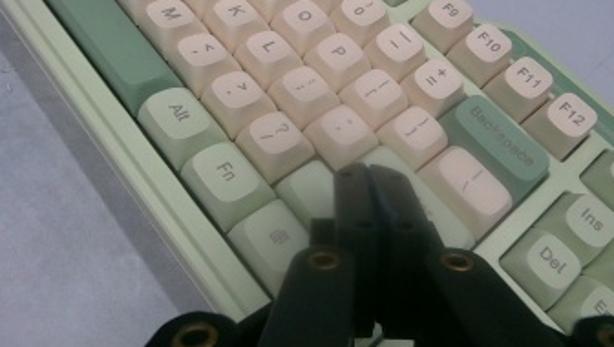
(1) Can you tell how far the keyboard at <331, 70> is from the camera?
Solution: 13.3 centimeters
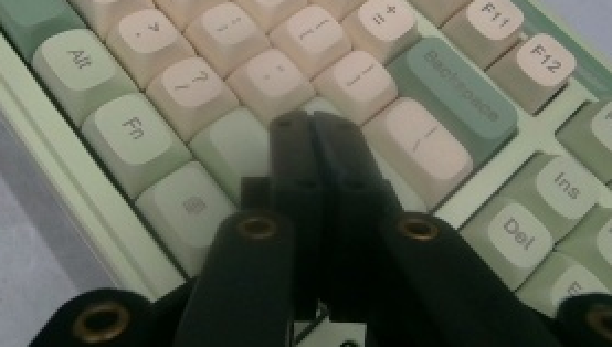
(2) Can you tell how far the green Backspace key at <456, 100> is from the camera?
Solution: 12.9 centimeters
